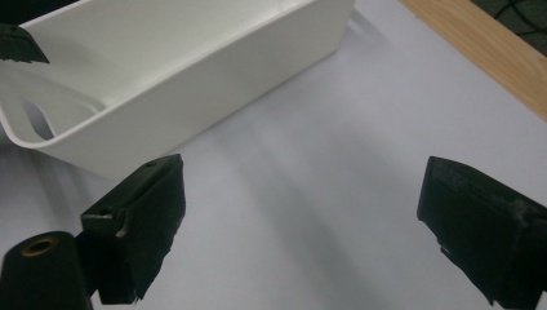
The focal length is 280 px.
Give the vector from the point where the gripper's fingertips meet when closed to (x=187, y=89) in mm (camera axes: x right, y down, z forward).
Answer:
(-68, -52, 83)

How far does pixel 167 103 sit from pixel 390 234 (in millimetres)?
203

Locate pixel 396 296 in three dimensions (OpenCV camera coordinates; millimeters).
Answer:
(96, 110, 217)

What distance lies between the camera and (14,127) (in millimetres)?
164

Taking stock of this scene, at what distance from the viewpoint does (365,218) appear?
9.37 inches

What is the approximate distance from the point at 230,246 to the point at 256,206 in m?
0.039

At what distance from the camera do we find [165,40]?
10.44 inches

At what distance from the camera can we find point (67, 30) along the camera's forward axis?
20.7 centimetres

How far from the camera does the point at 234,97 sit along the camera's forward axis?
0.799 feet

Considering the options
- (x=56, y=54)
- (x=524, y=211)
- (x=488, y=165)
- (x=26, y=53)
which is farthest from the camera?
(x=488, y=165)

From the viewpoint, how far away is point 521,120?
275 millimetres

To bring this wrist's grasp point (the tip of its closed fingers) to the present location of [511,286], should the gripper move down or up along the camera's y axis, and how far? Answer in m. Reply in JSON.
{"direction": "down", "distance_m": 0.023}

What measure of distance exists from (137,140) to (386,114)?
0.224 metres

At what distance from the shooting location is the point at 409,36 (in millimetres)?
311

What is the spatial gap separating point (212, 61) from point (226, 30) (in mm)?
134

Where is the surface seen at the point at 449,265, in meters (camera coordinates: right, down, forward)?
(0.143, 0.090, 0.225)

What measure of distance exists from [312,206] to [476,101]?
0.202 metres

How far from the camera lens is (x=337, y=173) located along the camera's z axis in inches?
9.93

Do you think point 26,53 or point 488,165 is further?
point 488,165

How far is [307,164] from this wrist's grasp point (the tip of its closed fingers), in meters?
0.144

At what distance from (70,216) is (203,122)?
0.452 feet

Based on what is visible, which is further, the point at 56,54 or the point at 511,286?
the point at 56,54

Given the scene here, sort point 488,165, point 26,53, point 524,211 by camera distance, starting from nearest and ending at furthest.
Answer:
point 524,211 → point 26,53 → point 488,165

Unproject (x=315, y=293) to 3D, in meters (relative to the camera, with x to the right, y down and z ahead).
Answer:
(0.033, 0.108, 0.217)

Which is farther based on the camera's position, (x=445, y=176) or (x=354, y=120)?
(x=354, y=120)

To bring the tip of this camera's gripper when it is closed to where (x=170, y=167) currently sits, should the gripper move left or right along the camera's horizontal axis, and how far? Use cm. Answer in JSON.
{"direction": "left", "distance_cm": 3.9}

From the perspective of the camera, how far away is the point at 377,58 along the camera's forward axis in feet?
0.981
